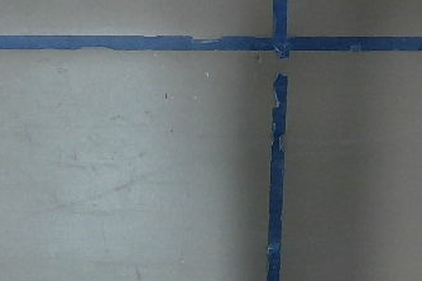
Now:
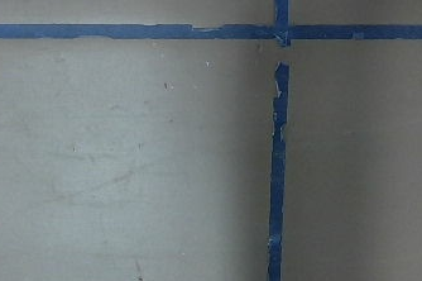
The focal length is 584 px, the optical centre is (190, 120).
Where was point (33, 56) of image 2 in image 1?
[36, 67]
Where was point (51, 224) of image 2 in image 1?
[52, 233]
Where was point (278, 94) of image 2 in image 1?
[277, 104]
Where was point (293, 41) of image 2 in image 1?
[292, 52]
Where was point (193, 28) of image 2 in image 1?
[194, 39]
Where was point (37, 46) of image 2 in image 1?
[39, 57]
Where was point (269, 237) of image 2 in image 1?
[268, 245]
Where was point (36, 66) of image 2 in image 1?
[38, 77]
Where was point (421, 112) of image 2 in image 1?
[418, 122]
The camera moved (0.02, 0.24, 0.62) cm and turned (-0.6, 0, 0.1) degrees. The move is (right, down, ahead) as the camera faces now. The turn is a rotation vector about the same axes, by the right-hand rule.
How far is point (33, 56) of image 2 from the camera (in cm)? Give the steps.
In image 1: (36, 67)
Lens distortion: small
With the camera's turn undone = (36, 67) rotated by (0.6, 0, -0.1) degrees = (36, 61)
Parallax in y = 61 - 56 = 5 px, too small to triangulate
Depth by eye ≈ 41.4 cm
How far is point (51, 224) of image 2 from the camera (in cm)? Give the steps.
In image 1: (52, 233)
Lens distortion: small
With the camera's turn undone = (52, 233) rotated by (0.6, 0, -0.1) degrees = (52, 227)
Parallax in y = 227 - 224 = 3 px, too small to triangulate
Depth by eye ≈ 44.4 cm
